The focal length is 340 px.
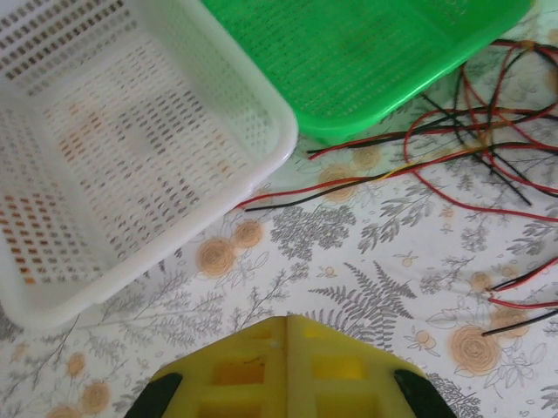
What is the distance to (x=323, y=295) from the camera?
1.058 feet

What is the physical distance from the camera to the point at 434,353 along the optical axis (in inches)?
11.61

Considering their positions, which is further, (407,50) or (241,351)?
(407,50)

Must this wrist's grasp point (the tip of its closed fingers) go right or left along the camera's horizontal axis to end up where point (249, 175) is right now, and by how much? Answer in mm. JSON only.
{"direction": "left", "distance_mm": 26}

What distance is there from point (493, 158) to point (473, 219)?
0.203 feet

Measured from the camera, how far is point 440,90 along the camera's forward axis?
36.6 cm

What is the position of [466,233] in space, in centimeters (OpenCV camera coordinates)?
(17.4, 2.3, 32.0)

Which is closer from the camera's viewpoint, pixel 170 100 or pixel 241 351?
pixel 241 351

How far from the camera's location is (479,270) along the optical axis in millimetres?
309

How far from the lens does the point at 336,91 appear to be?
0.38 metres

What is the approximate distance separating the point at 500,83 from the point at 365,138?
0.14 meters

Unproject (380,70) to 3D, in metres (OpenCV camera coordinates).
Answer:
(0.111, -0.158, 0.381)

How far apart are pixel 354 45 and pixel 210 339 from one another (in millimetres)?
359

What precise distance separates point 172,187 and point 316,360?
333mm

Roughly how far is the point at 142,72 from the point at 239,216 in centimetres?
23.3

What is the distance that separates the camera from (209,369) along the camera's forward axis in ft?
0.22

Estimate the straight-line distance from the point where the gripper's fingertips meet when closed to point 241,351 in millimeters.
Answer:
24

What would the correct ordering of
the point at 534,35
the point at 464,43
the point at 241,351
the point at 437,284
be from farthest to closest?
the point at 534,35, the point at 437,284, the point at 464,43, the point at 241,351

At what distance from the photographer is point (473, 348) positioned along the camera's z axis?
292 mm

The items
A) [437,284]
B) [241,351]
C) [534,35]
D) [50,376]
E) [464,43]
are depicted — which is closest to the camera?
[241,351]

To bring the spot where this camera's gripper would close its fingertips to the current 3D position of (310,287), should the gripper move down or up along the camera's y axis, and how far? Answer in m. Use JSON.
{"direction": "down", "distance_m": 0.041}

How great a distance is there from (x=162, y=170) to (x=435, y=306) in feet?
1.02

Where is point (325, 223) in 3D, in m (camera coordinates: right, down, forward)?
(0.044, 0.014, 0.342)

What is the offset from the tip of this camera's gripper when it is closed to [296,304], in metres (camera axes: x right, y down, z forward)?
(0.012, 0.056, 0.230)

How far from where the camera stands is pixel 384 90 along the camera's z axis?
37.4cm

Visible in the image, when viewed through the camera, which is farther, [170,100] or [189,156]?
[170,100]

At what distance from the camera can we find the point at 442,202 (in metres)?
0.33
